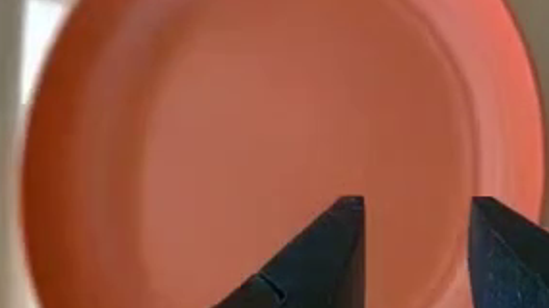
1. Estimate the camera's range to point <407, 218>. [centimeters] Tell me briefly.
Relative to the camera, point <407, 218> sits at a depth of 21.1 cm.
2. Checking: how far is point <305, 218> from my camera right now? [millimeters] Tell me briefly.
The range from the camera to point <305, 218> is 230 mm.
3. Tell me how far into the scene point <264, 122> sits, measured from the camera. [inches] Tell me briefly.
Measured from the camera, point <264, 122> is 9.6 in away.
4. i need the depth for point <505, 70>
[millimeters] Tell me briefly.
Point <505, 70> lies at roughly 177 mm from the camera.
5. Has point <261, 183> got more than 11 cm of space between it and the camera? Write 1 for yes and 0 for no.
1
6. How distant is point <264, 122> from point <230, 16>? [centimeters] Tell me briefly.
Point <230, 16> and point <264, 122> sit about 4.5 cm from each other.
